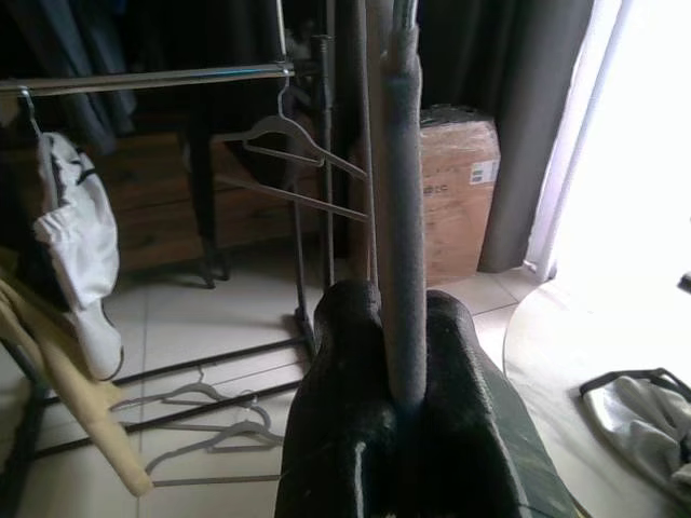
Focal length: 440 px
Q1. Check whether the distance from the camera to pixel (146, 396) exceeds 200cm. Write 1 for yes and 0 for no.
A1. 0

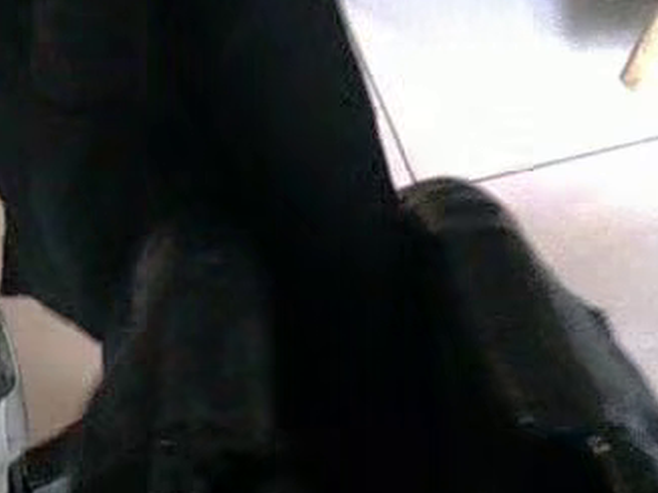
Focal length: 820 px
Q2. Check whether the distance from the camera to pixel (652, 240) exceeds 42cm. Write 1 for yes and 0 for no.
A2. 1

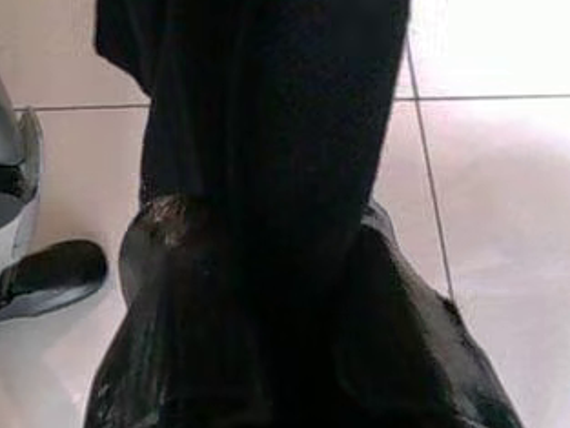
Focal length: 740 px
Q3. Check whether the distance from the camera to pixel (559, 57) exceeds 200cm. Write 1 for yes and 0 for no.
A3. 0

